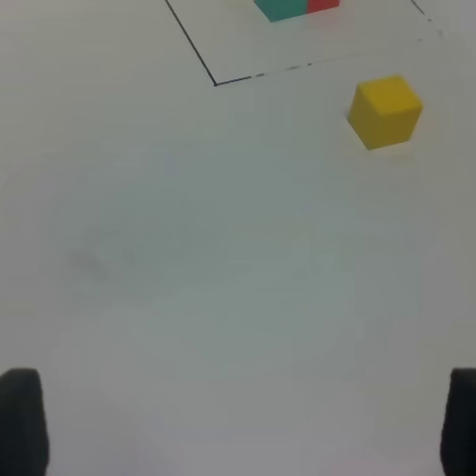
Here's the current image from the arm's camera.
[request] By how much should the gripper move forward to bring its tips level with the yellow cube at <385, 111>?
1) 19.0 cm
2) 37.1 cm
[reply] 2
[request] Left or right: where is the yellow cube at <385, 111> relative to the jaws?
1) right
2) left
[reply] 1
